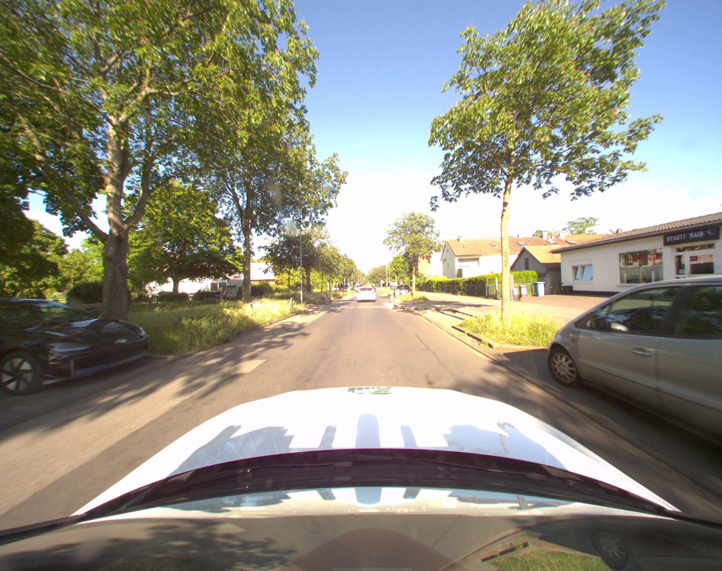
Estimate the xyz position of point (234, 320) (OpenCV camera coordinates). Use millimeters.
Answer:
(-4385, 1215, 9034)

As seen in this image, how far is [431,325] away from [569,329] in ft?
21.3

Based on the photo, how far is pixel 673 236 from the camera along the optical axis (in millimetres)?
12758

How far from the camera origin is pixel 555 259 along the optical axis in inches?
892

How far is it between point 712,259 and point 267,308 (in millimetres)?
19826

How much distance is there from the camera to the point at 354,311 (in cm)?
1614

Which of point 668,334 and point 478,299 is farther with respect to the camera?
point 478,299

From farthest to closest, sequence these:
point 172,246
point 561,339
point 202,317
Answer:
point 172,246, point 202,317, point 561,339

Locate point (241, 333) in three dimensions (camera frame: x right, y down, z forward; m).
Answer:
(-4.32, 1.71, 9.36)

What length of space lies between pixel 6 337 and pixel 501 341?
9376 millimetres

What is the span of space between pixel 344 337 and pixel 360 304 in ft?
44.8

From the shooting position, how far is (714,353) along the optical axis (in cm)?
216

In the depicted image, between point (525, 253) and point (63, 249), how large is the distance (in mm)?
45460

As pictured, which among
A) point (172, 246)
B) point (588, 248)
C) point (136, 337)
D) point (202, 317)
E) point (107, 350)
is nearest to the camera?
point (107, 350)

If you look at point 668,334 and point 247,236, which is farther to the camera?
point 247,236

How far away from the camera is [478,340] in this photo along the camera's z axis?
23.6 feet

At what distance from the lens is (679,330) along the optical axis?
2.53m

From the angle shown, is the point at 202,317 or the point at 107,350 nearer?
the point at 107,350

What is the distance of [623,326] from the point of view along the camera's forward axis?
310cm

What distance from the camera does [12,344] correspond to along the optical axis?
4303 millimetres

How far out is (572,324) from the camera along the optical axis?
386 cm

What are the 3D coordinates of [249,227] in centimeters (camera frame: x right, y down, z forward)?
(-696, -333, 1610)

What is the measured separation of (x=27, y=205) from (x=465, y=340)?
1618 centimetres
